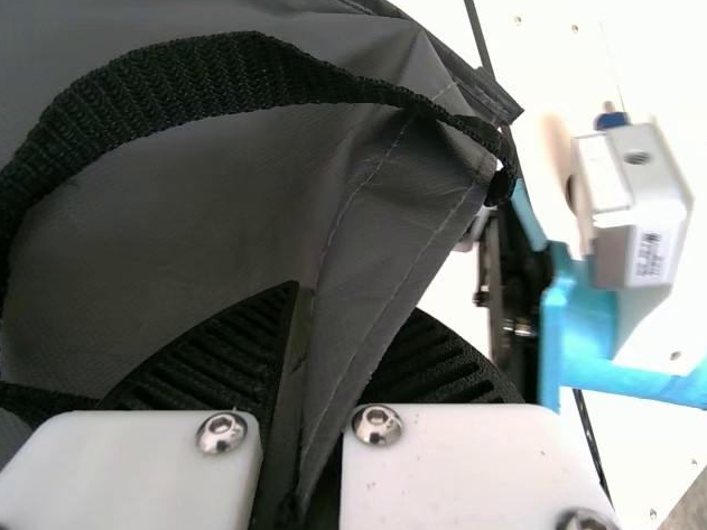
**If you measured from the camera, would the surface at x=537, y=45 or the surface at x=457, y=278 be closer? Use a full sentence.**
The nearer to the camera, of the surface at x=537, y=45 and the surface at x=457, y=278, is the surface at x=457, y=278.

**How far does the camera sit from the surface at x=620, y=56? A rough figure will do. Use a full sentence.**
From the viewpoint of this photo, the surface at x=620, y=56 is 65cm away.

**camera to the surface at x=634, y=514 distance pls
A rough figure will do. Use a full sentence.**
The distance from the camera to the surface at x=634, y=514 is 53cm.

**What's the camera depth reading for the surface at x=673, y=431? A rough figure will do. Tell me briefly.**
The depth of the surface at x=673, y=431 is 61cm.

**Tell me how far into the scene the surface at x=649, y=482 sits, measured from the camera. A rough figure will do. Tell me briefly.**
The surface at x=649, y=482 is at a depth of 56cm.

**Give me the range from the camera to the surface at x=599, y=407. A rough figure will do. Use a full sentence.**
The picture puts the surface at x=599, y=407 at a depth of 53cm.

